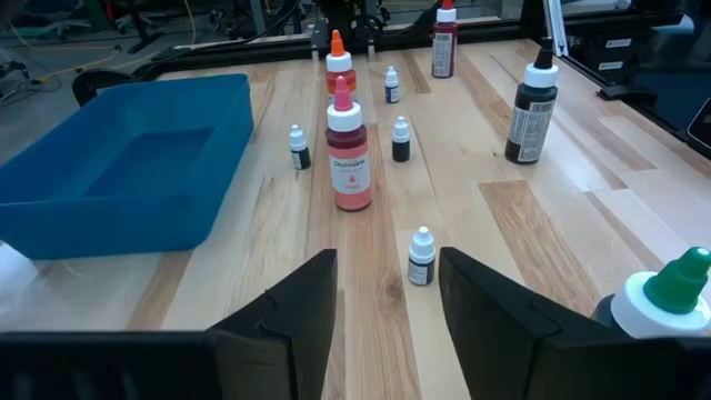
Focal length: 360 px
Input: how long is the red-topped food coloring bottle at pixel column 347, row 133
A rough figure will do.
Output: 5 inches
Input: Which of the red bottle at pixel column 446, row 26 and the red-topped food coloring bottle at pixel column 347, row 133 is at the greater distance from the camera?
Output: the red bottle
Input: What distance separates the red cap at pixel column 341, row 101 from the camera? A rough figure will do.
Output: 11 inches
